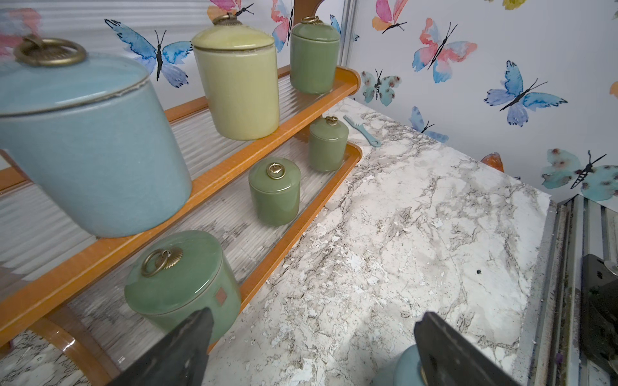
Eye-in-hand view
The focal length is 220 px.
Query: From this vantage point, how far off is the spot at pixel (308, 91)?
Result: Roughly 33.9 centimetres
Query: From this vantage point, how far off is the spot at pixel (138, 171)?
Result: Roughly 13.1 centimetres
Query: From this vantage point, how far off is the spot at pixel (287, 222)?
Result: Roughly 34.0 centimetres
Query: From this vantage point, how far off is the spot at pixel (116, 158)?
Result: Roughly 12.0 centimetres
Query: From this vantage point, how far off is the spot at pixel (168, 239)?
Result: Roughly 20.3 centimetres
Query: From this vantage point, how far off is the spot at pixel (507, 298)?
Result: Roughly 32.1 centimetres
